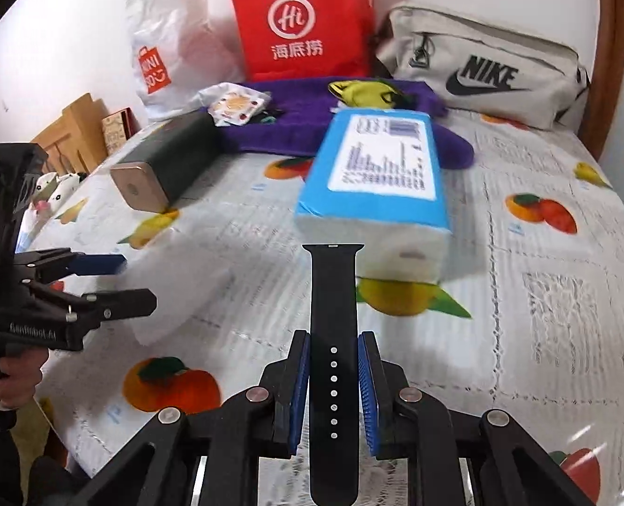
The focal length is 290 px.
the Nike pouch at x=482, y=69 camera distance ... 31.2 centimetres
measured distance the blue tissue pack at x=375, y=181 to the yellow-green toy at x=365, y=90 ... 19.1 centimetres
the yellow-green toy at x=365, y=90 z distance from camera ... 29.0 centimetres
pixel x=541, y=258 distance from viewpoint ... 17.6 centimetres
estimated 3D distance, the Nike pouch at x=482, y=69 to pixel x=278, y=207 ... 37.3 centimetres
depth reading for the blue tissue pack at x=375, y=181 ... 16.7 centimetres
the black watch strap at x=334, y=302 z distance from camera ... 13.1 centimetres
